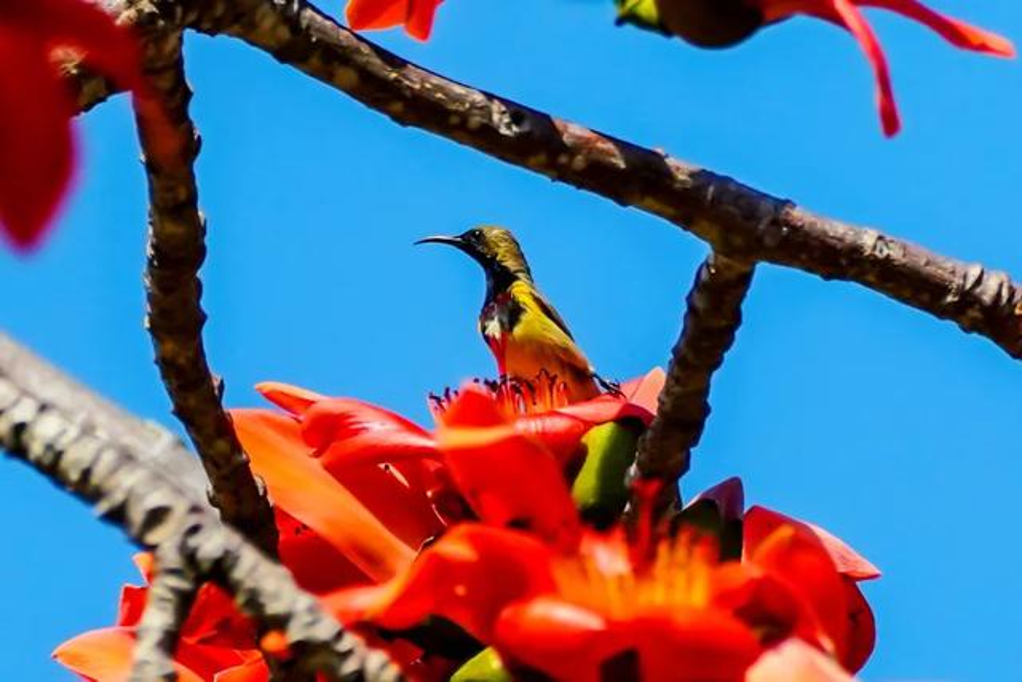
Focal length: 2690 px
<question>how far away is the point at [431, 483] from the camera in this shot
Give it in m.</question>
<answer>approximately 1.024 m</answer>
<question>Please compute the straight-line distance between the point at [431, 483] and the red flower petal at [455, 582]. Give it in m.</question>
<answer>approximately 0.113 m</answer>
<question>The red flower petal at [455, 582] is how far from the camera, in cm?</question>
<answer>approximately 91.4 cm</answer>
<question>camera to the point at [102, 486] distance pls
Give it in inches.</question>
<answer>approximately 33.2 in</answer>
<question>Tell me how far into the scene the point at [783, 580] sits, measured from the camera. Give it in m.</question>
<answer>approximately 0.909 m</answer>
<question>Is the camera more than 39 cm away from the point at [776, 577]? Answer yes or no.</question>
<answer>yes</answer>
